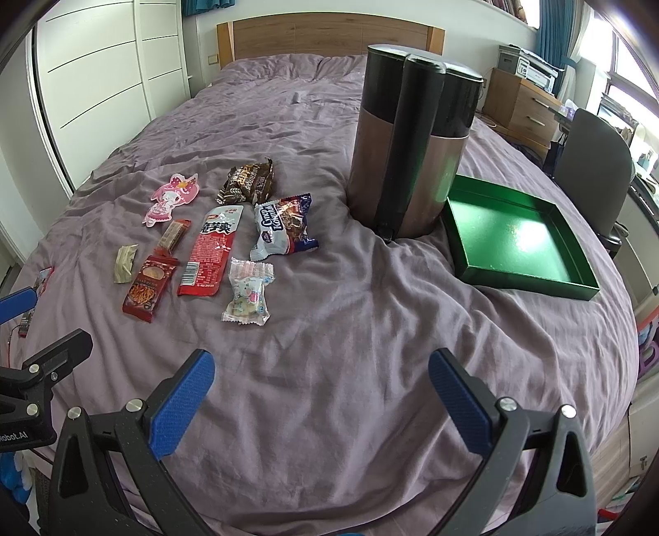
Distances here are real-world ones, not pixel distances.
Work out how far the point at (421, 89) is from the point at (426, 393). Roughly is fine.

roughly 10 inches

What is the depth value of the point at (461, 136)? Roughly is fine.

roughly 8 inches

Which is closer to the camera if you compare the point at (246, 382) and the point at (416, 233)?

the point at (246, 382)

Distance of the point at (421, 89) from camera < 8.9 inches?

yes

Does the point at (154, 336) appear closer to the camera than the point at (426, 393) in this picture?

no

